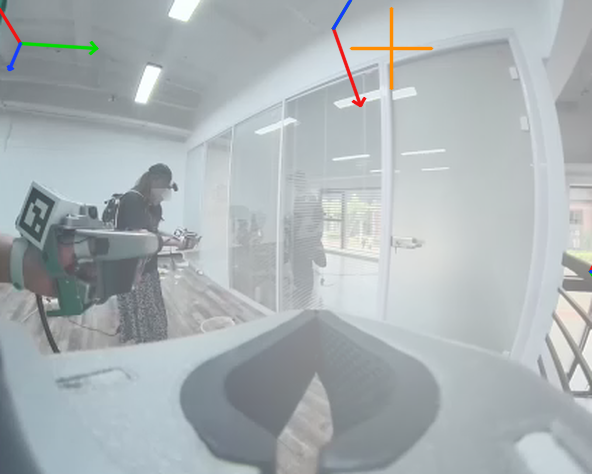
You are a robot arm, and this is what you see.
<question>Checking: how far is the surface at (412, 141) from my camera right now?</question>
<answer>roughly 1.09 meters</answer>
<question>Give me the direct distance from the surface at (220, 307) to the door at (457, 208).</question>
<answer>roughly 2.43 meters</answer>
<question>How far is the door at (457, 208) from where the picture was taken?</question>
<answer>roughly 0.97 meters</answer>
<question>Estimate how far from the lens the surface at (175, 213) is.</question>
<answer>roughly 3.98 meters</answer>
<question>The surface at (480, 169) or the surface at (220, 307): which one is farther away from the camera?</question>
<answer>the surface at (220, 307)</answer>
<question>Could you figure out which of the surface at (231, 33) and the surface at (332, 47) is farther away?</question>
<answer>the surface at (231, 33)</answer>
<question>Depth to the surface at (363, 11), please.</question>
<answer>roughly 1.07 meters</answer>
